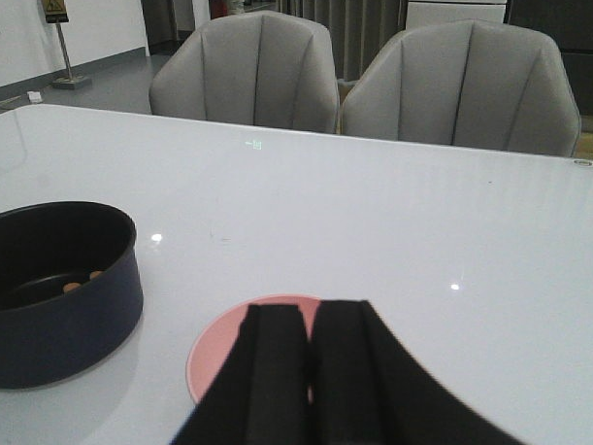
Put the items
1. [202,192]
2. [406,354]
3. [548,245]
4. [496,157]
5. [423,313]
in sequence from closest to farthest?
[406,354] < [423,313] < [548,245] < [202,192] < [496,157]

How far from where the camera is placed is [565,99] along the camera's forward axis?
3.010 ft

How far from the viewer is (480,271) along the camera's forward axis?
52.5 cm

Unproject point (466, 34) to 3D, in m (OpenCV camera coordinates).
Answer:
(0.380, -0.420, 1.063)

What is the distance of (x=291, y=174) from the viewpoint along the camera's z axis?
749 millimetres

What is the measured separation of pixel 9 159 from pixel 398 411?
0.900 m

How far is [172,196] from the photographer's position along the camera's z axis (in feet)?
2.256

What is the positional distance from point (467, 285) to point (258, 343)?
44.7 cm

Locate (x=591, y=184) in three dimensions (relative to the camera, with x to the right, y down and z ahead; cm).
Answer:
(43.2, -5.6, 70.3)

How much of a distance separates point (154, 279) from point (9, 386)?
16.7 centimetres

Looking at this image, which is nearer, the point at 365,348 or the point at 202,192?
the point at 365,348

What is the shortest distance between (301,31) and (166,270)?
0.821 metres

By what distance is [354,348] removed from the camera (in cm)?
10.1

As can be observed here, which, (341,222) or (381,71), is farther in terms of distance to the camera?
(381,71)

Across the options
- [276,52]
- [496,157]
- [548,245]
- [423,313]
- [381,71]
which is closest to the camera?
[423,313]

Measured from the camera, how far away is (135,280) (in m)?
0.434

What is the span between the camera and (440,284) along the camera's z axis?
0.507m

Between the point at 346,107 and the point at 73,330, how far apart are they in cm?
81.4

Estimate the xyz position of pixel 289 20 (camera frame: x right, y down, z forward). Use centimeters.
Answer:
(-1.7, -50.0, 117.8)

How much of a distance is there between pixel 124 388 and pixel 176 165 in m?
0.456

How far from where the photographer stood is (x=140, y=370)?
1.336 ft

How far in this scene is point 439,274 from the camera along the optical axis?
0.520 meters

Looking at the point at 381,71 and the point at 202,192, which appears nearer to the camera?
the point at 202,192
